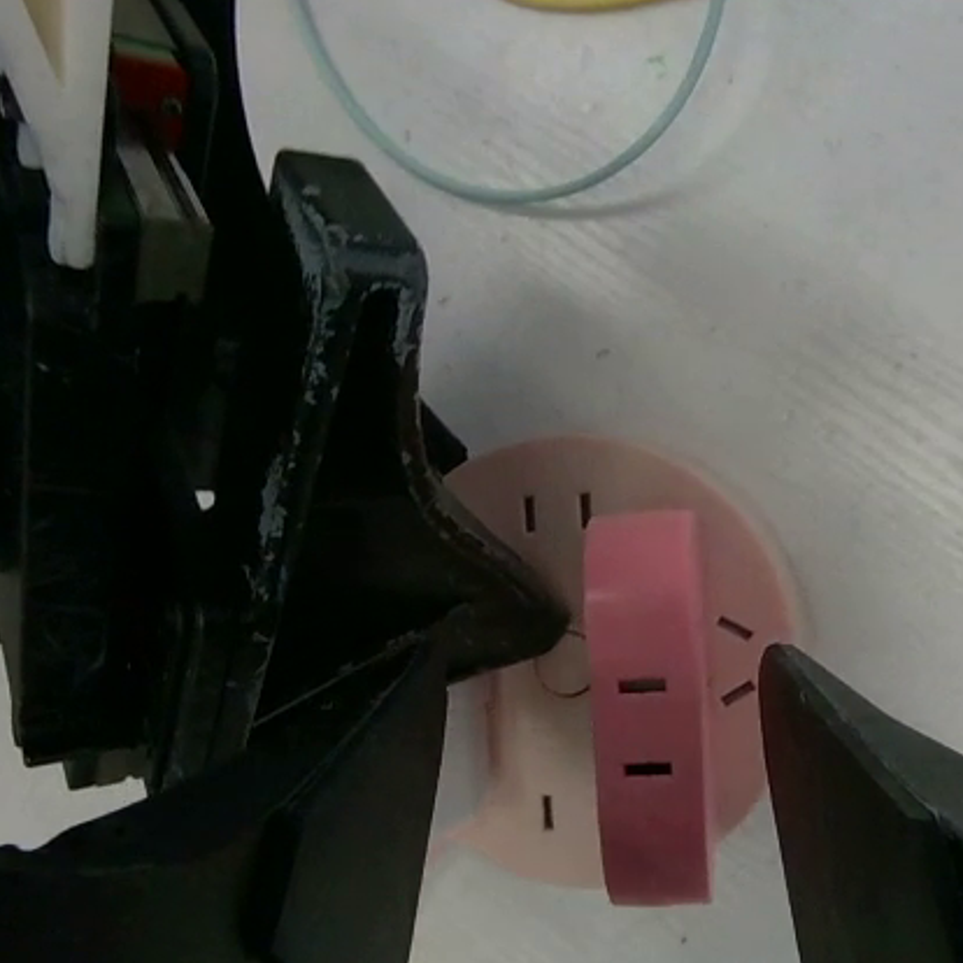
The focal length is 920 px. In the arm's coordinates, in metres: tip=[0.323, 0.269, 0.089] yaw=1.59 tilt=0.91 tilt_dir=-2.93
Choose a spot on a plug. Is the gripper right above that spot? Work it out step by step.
Plug: pixel (659, 787)
Spot straight below the gripper: (600, 666)
Gap right in the picture: about 0.011 m
Gap up in the picture: about -0.018 m
Picture right, in the arm's axes = (cos(yaw), sin(yaw)) = (cos(1.59), sin(1.59)) = (-0.019, 1.000)
Picture up, in the arm's axes = (-sin(yaw), cos(yaw)) = (-1.000, -0.019)
Move = gap right * picture right + gap up * picture up = 0.011 * (-0.019, 1.000) + (-0.018) * (-1.000, -0.019) = (0.018, 0.011) m
Goal = tip + move = (0.323, 0.269) + (0.018, 0.011) = (0.341, 0.280) m
Length of the move = sqrt(0.018^2 + 0.011^2) = 0.021 m
Lined up (within 0.02 m)? 0.021 >= 0.02, so no
